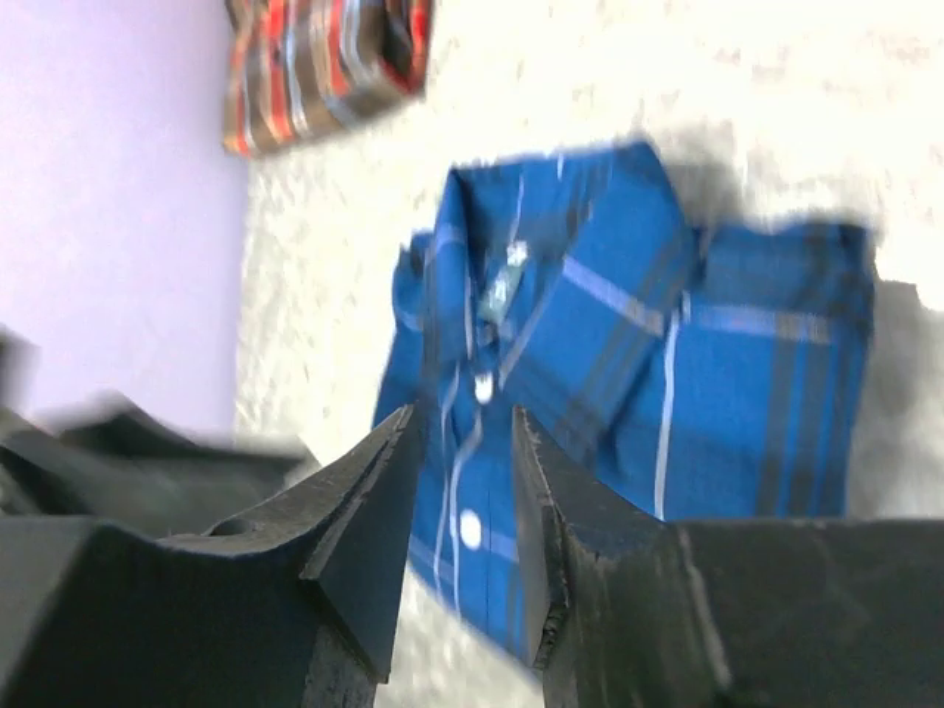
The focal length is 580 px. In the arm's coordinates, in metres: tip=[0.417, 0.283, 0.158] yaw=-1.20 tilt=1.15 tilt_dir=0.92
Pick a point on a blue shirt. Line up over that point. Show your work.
Blue shirt: pixel (693, 354)
Where the gripper would land: (674, 405)
Error right in the picture ≈ 0.008 m
Error up in the picture ≈ 0.018 m
Picture right, in the arm's axes = (cos(yaw), sin(yaw)) = (cos(-1.20), sin(-1.20)) = (0.362, -0.932)
Picture up, in the arm's axes = (-sin(yaw), cos(yaw)) = (0.932, 0.362)
Move = error right × picture right + error up × picture up = 0.008 × (0.362, -0.932) + 0.018 × (0.932, 0.362) = (0.020, -0.001) m
Target = tip + move = (0.417, 0.283) + (0.020, -0.001) = (0.437, 0.282) m
Length of the move = √(0.020² + (-0.001)²) = 0.02002 m
Already lined up (within 0.02 m)? 0.02002 ≥ 0.02, so no
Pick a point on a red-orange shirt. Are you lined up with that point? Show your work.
Red-orange shirt: pixel (325, 67)
Where the gripper would land: (674, 405)
Error right in the picture ≈ -0.281 m
Error up in the picture ≈ 0.236 m
Picture right, in the arm's axes = (cos(yaw), sin(yaw)) = (cos(-1.20), sin(-1.20)) = (0.362, -0.932)
Picture up, in the arm's axes = (-sin(yaw), cos(yaw)) = (0.932, 0.362)
Move = error right × picture right + error up × picture up = -0.281 × (0.362, -0.932) + 0.236 × (0.932, 0.362) = (0.118, 0.347) m
Target = tip + move = (0.417, 0.283) + (0.118, 0.347) = (0.535, 0.630) m
Length of the move = √(0.118² + 0.347²) = 0.367 m
Lined up (within 0.02 m)? 0.367 ≥ 0.02, so no
